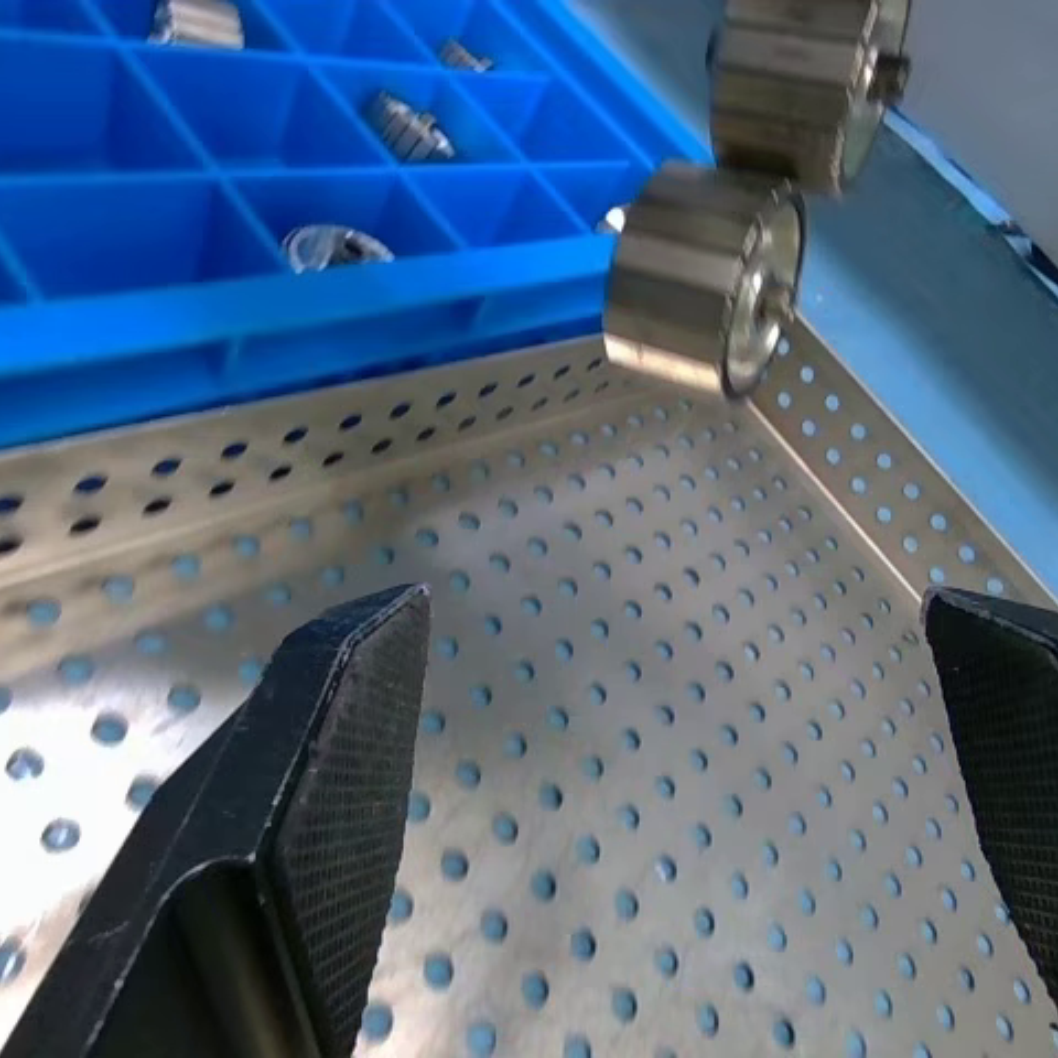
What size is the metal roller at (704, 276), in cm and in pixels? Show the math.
True span: about 3.5 cm
Opposite edges: (685, 385), (723, 173)
Span in pixels = sqrt((723 - 685)^2 + (385 - 173)^2) = 215 px
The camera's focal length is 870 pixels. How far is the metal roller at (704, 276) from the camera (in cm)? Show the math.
Distance from the camera = focal length * true span / span in pixels = 870 * 3.5 / 215 = 14.2 cm
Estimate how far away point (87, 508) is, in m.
0.173
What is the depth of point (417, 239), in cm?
25.9
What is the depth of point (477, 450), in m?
0.261
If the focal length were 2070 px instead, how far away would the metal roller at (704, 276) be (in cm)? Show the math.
Distance from the camera = focal length * true span / span in pixels = 2070 * 3.5 / 215 = 33.7 cm
